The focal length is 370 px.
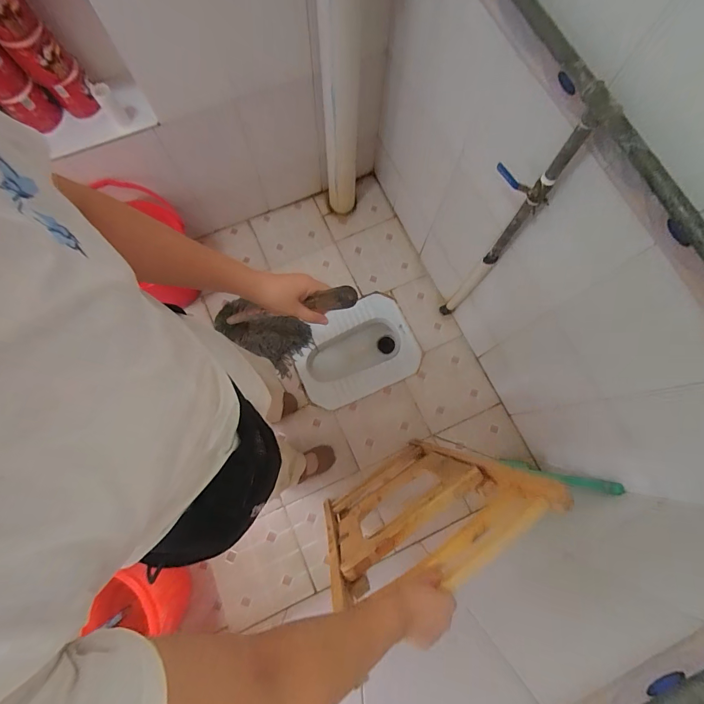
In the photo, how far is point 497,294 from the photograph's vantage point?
4.058 ft

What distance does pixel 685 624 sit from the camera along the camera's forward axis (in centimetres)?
53.3

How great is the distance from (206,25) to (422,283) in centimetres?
105.4

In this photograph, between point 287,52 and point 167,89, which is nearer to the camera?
point 287,52

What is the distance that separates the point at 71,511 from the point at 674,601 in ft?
2.651

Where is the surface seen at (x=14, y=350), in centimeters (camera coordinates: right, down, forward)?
(-18.1, -0.1, 19.8)

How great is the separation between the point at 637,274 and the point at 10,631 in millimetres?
934

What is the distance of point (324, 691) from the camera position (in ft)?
1.057

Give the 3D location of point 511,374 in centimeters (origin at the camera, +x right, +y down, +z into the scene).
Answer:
(55.4, 7.8, 128.3)

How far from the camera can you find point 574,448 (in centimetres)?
109.1

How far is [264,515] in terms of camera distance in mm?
1332

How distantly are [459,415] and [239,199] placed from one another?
4.108ft

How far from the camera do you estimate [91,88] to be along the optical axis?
95.1 cm

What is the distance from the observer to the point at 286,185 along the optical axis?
5.012 ft

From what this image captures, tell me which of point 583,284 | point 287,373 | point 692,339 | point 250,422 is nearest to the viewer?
point 250,422

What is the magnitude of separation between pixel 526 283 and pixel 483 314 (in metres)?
0.259

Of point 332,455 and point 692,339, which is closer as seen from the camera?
point 692,339

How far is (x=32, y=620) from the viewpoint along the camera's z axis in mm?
159

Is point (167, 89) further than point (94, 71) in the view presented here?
Yes

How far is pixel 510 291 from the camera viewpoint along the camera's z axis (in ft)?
3.811

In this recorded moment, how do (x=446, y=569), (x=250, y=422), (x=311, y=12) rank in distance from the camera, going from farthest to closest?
1. (x=311, y=12)
2. (x=446, y=569)
3. (x=250, y=422)

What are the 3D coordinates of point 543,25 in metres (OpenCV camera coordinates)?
(0.326, -0.556, 0.628)

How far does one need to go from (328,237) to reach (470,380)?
0.859m
